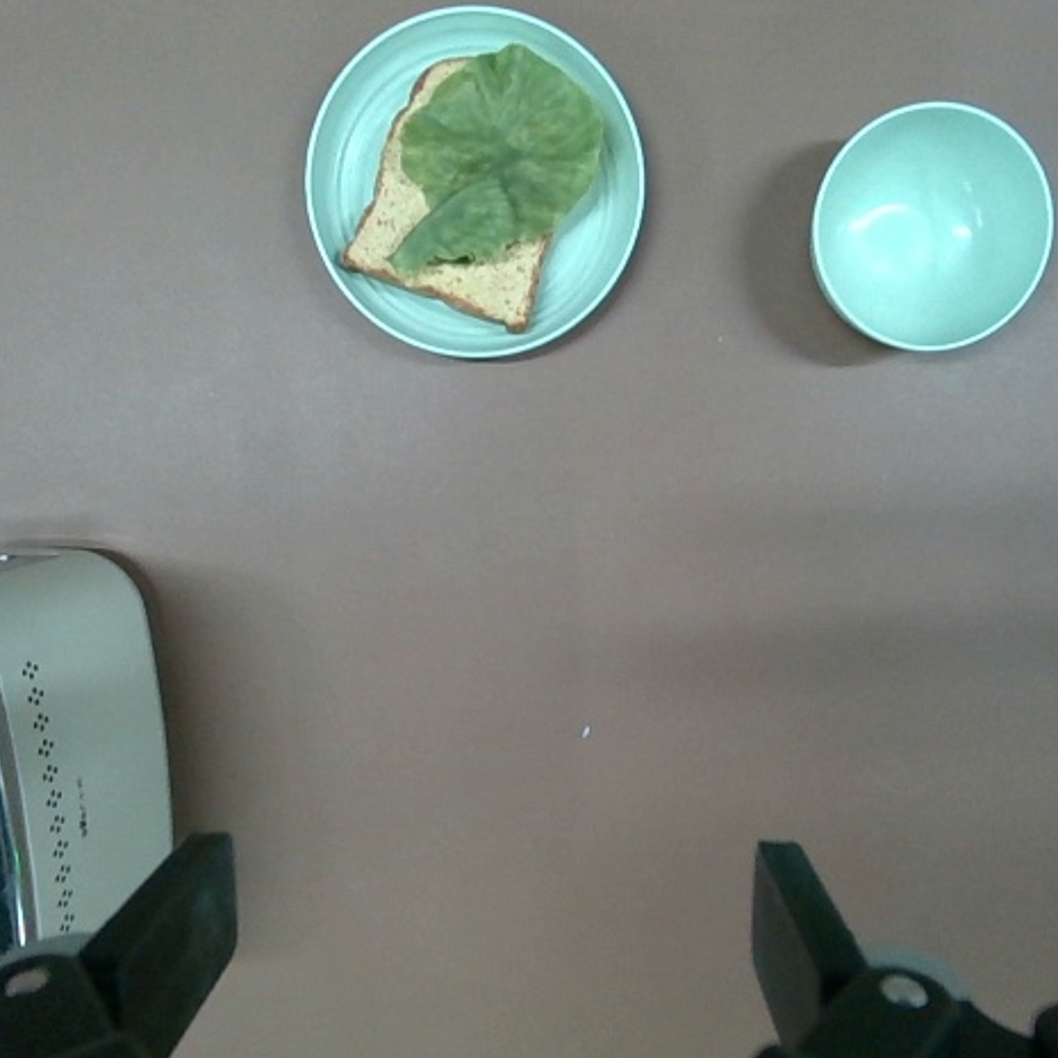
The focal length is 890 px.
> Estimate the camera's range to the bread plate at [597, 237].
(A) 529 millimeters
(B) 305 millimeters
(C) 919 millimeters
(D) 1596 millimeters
(A) 529 millimeters
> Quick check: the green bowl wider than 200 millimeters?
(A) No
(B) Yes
(A) No
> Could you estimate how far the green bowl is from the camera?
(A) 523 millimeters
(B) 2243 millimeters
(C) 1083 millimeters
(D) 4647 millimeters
(A) 523 millimeters
